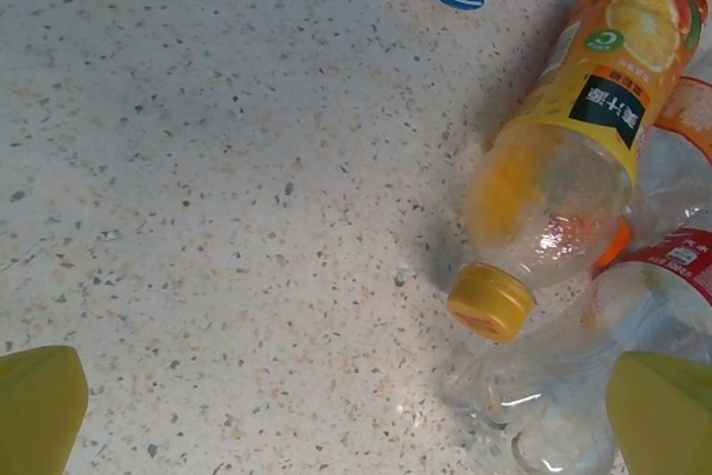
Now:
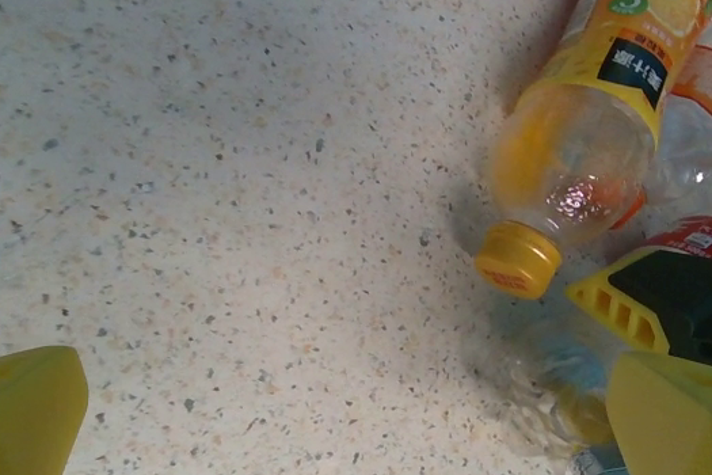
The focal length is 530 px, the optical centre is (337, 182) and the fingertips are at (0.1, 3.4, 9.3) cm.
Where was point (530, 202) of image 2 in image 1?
[502, 244]
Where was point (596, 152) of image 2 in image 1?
[566, 193]
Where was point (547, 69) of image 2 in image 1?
[523, 107]
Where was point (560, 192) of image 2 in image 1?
[531, 234]
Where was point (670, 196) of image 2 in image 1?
[660, 229]
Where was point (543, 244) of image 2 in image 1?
[513, 288]
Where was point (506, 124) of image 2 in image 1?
[483, 162]
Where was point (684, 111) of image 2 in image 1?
[670, 146]
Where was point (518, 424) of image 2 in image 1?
[502, 468]
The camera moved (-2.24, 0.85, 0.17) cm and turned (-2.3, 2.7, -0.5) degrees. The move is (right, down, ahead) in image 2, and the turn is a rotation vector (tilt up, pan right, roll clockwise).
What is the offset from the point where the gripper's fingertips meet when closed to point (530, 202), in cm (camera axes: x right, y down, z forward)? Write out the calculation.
Match in image 1: (502, 244)
Lens distortion: small
Corrected for the turn = (502, 244) rotated by (2.3, -2.7, 0.5) degrees = (474, 223)
Shift in x = 474 - 530 = -56 px
Pixels from centre = 474 - 337 = 137 px
Depth = (focal length · move right - pixels from centre · move ahead) / shift = (530 · (-2.24) - 137 · 0.17) / (-56) = (-1187.2 - 23.29) / (-56) = -1210.49 / (-56) = 21.6 cm
Right of the camera = (x - centre x) · depth / focal length = (530 - 337) · 21.6 / 530 = 7.9 cm
Down from the camera = (y - centre y) · depth / focal length = (202 - 182) · 21.6 / 530 = 0.8 cm
Offset = (right, down, depth) - fingertips = (7.9, 0.8, 21.6) - (0.1, 3.4, 9.3) = (7.8, -2.6, 12.3) cm
Is that point where the fingertips would close? no
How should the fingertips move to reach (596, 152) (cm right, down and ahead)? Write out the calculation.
Match in image 1: (566, 193)
Lens distortion: small
Corrected for the turn = (566, 193) rotated by (2.3, -2.7, 0.5) degrees = (537, 174)
Shift in x = 537 - 596 = -59 px
Pixels from centre = 537 - 337 = 200 px
Depth = (focal length · move right - pixels from centre · move ahead) / shift = (530 · (-2.24) - 200 · 0.17) / (-59) = (-1187.2 - 34) / (-59) = -1221.2 / (-59) = 20.7 cm
Right of the camera = (x - centre x) · depth / focal length = (596 - 337) · 20.7 / 530 = 10.1 cm
Down from the camera = (y - centre y) · depth / focal length = (152 - 182) · 20.7 / 530 = -1.2 cm
Offset = (right, down, depth) - fingertips = (10.1, -1.2, 20.7) - (0.1, 3.4, 9.3) = (10.0, -4.6, 11.4) cm
Is that point where the fingertips would close? no
